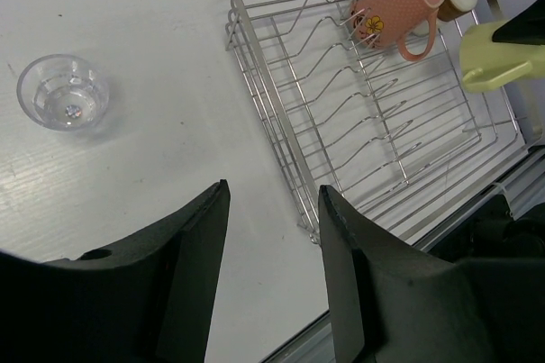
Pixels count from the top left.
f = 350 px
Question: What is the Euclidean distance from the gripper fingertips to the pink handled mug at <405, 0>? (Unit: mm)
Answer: 361 millimetres.

